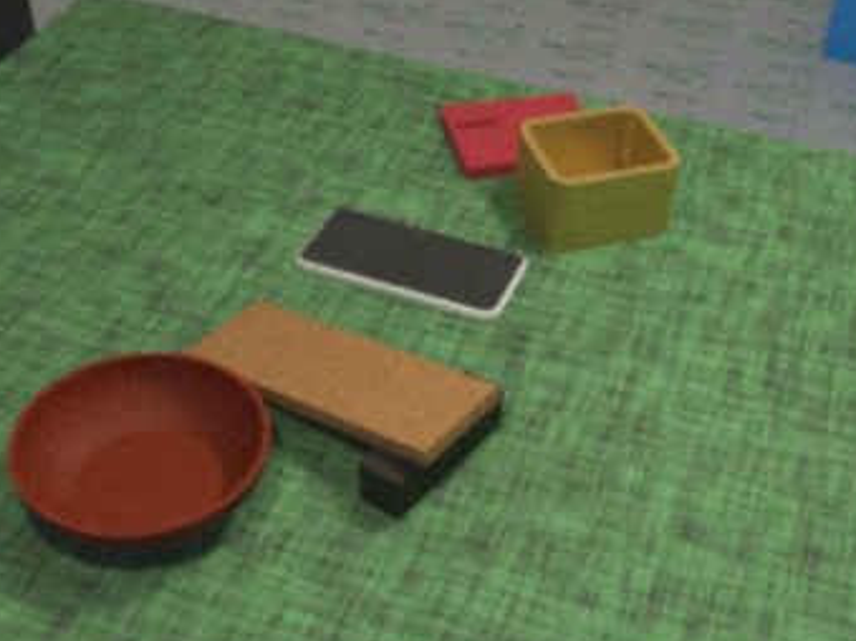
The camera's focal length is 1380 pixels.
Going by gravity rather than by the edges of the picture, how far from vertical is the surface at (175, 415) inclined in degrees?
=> 51°
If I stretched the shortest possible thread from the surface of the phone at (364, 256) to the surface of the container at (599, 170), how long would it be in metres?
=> 0.026 metres
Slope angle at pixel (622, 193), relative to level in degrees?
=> 90°
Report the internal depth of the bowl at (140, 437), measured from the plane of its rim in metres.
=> 0.040 metres
